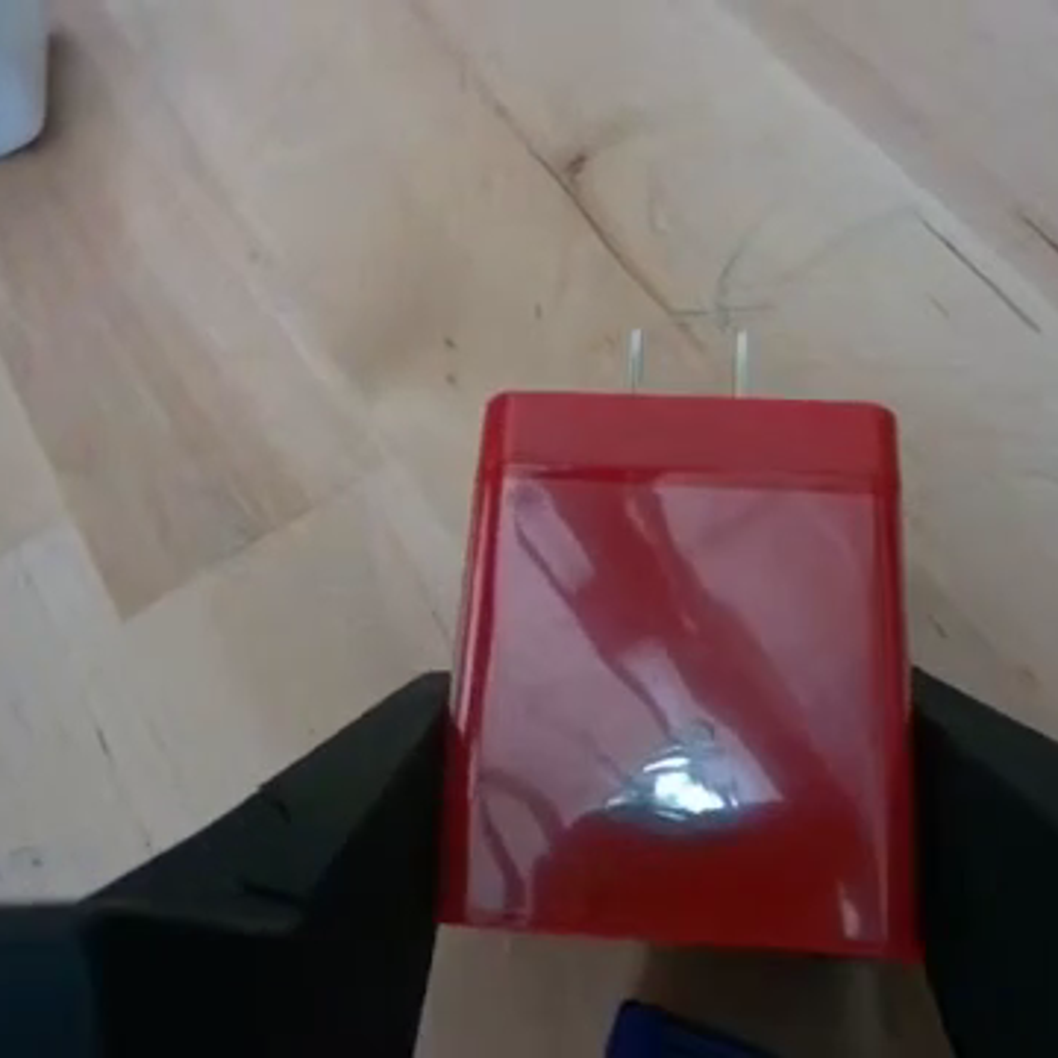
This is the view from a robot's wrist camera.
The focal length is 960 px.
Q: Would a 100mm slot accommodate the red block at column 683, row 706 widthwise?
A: yes
